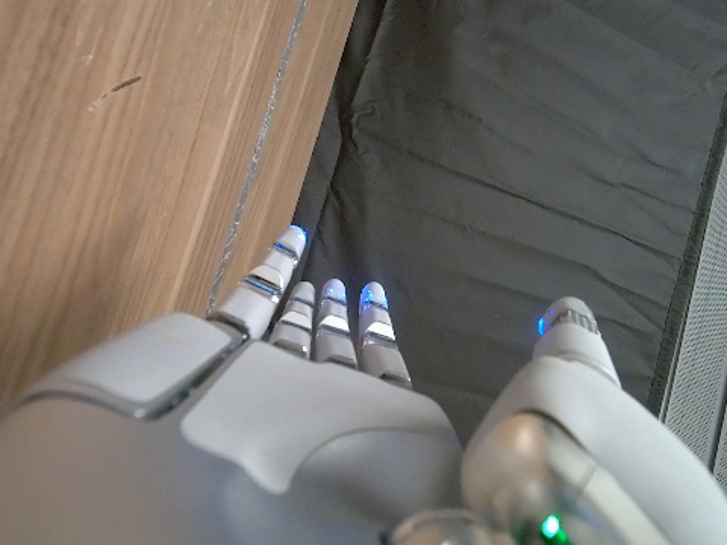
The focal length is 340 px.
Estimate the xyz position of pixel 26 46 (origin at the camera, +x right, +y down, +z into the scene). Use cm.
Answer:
(-12.1, -7.5, 12.8)

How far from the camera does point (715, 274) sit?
1197 millimetres

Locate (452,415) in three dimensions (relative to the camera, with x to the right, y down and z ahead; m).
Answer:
(0.169, 0.252, 0.626)

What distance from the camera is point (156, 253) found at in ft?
0.794

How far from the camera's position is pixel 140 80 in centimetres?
18.5

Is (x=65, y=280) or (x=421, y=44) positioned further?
(x=421, y=44)

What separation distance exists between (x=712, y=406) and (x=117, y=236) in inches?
69.95

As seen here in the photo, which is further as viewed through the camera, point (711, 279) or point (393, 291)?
point (711, 279)

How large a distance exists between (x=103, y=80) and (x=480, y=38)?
2.330 ft

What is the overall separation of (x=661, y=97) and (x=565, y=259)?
0.383 m

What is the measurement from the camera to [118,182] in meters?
0.189

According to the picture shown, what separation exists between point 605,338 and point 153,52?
0.798m

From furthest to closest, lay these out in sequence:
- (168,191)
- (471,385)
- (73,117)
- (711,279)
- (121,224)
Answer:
(711,279), (471,385), (168,191), (121,224), (73,117)

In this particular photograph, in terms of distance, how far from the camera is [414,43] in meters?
0.674

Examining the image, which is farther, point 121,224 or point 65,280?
point 121,224

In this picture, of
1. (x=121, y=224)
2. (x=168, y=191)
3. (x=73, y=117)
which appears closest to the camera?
(x=73, y=117)

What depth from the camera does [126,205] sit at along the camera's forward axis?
200 millimetres

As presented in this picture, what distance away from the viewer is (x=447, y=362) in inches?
24.90

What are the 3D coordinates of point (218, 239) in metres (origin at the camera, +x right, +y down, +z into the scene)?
(-0.142, -0.029, 0.337)

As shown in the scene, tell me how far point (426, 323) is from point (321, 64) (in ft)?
1.444

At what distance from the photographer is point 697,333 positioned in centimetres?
118.6

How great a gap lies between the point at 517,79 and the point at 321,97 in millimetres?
397

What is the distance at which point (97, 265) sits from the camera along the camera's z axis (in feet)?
0.621
